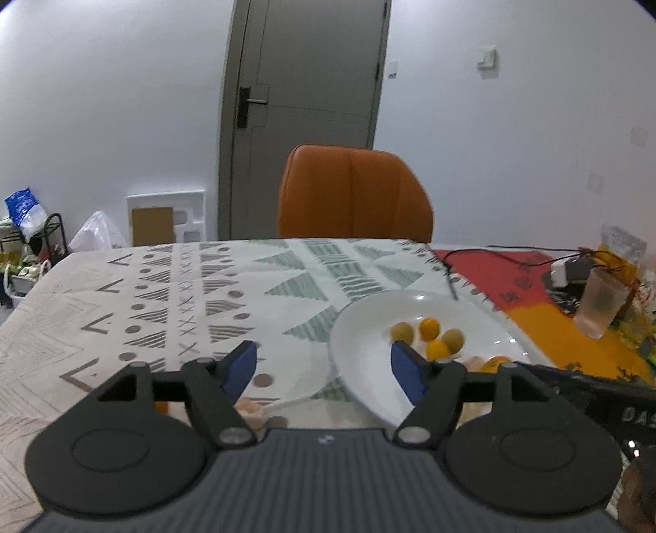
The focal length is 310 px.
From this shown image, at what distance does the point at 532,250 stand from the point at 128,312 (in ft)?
3.013

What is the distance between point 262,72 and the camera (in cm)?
132.2

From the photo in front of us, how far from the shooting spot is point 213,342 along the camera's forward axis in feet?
0.918

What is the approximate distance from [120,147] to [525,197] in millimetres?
1837

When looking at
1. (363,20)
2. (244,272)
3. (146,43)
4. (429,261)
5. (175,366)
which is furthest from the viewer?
(363,20)

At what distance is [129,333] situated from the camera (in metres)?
0.266

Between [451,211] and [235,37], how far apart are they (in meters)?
1.380

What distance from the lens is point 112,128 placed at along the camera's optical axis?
3.874 ft

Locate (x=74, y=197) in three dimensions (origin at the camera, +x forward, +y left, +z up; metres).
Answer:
(1.243, 1.417, 0.432)

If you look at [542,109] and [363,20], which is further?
[363,20]

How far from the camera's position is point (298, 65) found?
1360mm

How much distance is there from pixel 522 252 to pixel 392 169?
0.439m

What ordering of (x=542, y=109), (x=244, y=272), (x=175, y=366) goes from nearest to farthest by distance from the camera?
(x=175, y=366)
(x=244, y=272)
(x=542, y=109)

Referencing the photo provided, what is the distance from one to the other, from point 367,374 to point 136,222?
62.99 inches

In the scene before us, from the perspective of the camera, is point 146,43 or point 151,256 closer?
point 151,256

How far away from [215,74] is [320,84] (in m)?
0.572

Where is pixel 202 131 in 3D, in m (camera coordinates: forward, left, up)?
(1.377, 0.644, 0.740)

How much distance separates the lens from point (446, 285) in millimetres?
448

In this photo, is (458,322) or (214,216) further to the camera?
(214,216)

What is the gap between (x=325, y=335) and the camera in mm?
318

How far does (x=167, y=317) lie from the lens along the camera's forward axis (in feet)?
1.000

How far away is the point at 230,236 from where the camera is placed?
66.27 inches

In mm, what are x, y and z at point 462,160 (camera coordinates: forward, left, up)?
(1067, -544, 449)
